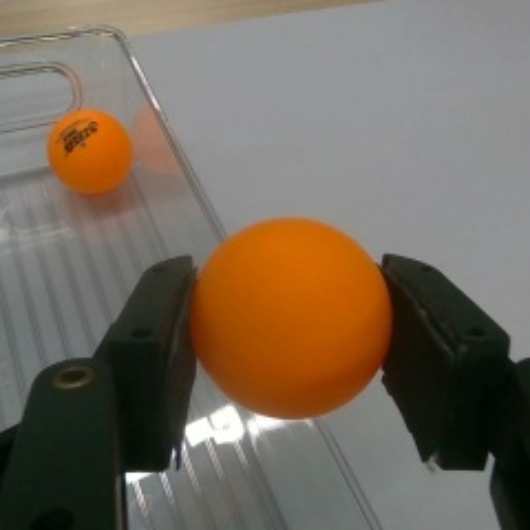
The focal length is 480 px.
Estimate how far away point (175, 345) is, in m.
0.08
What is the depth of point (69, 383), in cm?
6.8
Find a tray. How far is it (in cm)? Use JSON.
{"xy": [12, 259], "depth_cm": 22.3}
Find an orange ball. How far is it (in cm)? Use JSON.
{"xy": [290, 319], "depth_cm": 7.5}
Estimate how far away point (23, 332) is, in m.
0.20
